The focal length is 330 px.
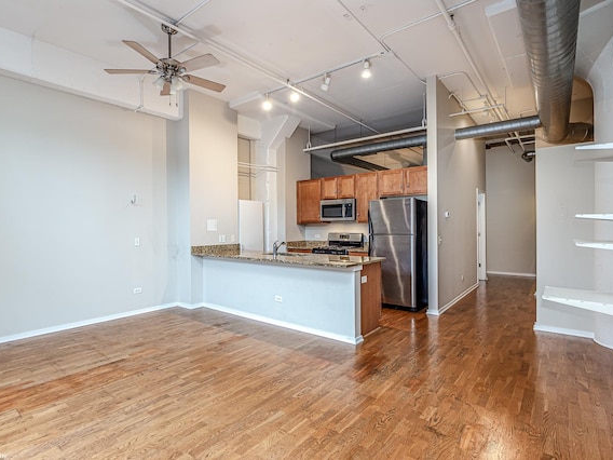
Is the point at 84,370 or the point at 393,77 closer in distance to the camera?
the point at 84,370

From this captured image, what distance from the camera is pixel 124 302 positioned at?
4791 millimetres

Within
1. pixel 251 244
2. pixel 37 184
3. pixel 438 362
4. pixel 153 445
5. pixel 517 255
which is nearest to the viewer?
pixel 153 445

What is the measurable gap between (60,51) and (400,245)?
5.18m

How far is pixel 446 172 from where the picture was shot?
5.26m

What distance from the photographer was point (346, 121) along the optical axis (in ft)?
22.2

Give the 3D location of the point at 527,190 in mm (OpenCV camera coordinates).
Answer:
(5339, -956, 8158)

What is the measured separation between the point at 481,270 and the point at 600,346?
179 inches

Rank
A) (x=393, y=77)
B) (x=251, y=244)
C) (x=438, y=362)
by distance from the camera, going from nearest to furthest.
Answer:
(x=438, y=362)
(x=393, y=77)
(x=251, y=244)

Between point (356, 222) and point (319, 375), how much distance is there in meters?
4.21

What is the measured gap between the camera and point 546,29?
231 cm

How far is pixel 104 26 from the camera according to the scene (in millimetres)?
3491

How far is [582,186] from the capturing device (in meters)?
3.92

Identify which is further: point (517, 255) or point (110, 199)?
point (517, 255)

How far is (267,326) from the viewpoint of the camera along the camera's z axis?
4.32m

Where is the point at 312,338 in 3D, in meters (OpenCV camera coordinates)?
(0.07, 1.26, 3.87)

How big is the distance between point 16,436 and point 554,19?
14.4ft

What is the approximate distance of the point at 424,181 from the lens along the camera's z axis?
560cm

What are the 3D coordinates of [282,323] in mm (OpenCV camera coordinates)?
(-319, 1217, 4318)

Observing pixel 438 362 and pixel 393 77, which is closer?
pixel 438 362

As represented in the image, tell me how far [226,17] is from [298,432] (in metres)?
3.76

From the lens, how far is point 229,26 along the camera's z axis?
3514mm

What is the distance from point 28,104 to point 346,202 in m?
4.95
